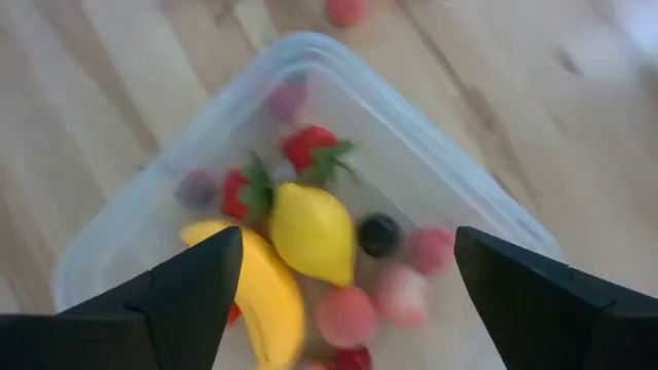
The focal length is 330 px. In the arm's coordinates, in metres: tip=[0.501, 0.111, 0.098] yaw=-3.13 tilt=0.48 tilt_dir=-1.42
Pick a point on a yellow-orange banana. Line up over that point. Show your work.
Yellow-orange banana: pixel (255, 291)
Where the gripper would land: (357, 233)
Error right in the image ~ -0.051 m
Error up in the image ~ -0.028 m
Image right, in the arm's axes = (cos(yaw), sin(yaw)) = (cos(-3.13), sin(-3.13)) = (-1.000, -0.012)
Image up, in the arm's axes = (-sin(yaw), cos(yaw)) = (0.012, -1.000)
Move = error right * image right + error up * image up = -0.051 * (-1.000, -0.012) + (-0.028) * (0.012, -1.000) = (0.051, 0.029) m
Target = tip + move = (0.501, 0.111) + (0.051, 0.029) = (0.552, 0.140) m
Distance to move = sqrt(0.051**2 + 0.029**2) = 0.059 m
Lined up before moving (within 0.02 m)? 0.059 >= 0.02, so no
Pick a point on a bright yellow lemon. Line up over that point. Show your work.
Bright yellow lemon: pixel (313, 233)
Where the gripper would land: (357, 233)
Error right in the image ~ -0.022 m
Error up in the image ~ 0.000 m
Image right, in the arm's axes = (cos(yaw), sin(yaw)) = (cos(-3.13), sin(-3.13)) = (-1.000, -0.012)
Image up, in the arm's axes = (-sin(yaw), cos(yaw)) = (0.012, -1.000)
Move = error right * image right + error up * image up = -0.022 * (-1.000, -0.012) + 0.000 * (0.012, -1.000) = (0.022, 0.000) m
Target = tip + move = (0.501, 0.111) + (0.022, 0.000) = (0.523, 0.111) m
Distance to move = sqrt(0.022**2 + 0.000**2) = 0.022 m
Lined up before moving (within 0.02 m)? 0.022 >= 0.02, so no
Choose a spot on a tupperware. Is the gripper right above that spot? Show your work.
Tupperware: pixel (134, 234)
Where the gripper would land: (357, 233)
Error right in the image ~ -0.138 m
Error up in the image ~ -0.002 m
Image right, in the arm's axes = (cos(yaw), sin(yaw)) = (cos(-3.13), sin(-3.13)) = (-1.000, -0.012)
Image up, in the arm's axes = (-sin(yaw), cos(yaw)) = (0.012, -1.000)
Move = error right * image right + error up * image up = -0.138 * (-1.000, -0.012) + (-0.002) * (0.012, -1.000) = (0.138, 0.004) m
Target = tip + move = (0.501, 0.111) + (0.138, 0.004) = (0.639, 0.115) m
Distance to move = sqrt(0.138**2 + 0.004**2) = 0.138 m
Lined up (within 0.02 m)? 0.138 >= 0.02, so no
